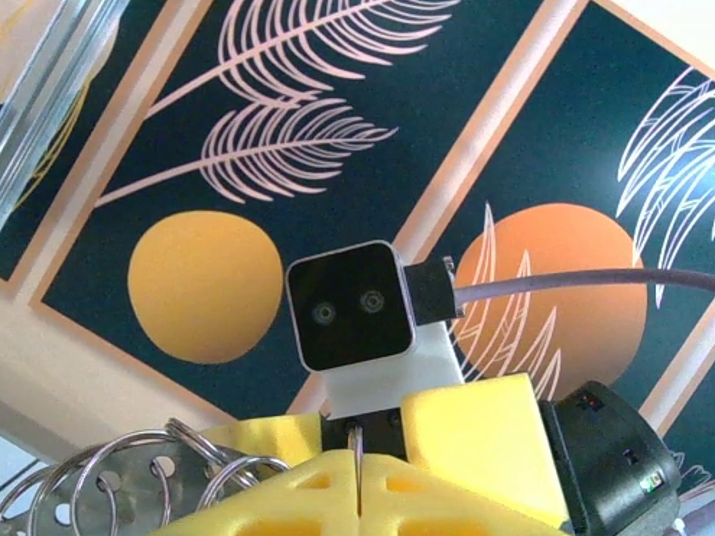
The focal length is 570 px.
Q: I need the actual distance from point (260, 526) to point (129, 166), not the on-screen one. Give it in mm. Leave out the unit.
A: 631
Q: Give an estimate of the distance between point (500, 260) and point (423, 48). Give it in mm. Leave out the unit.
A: 250
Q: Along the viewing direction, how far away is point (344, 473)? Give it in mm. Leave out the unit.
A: 82
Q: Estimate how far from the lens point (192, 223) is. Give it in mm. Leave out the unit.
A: 642
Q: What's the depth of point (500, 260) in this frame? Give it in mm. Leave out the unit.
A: 651
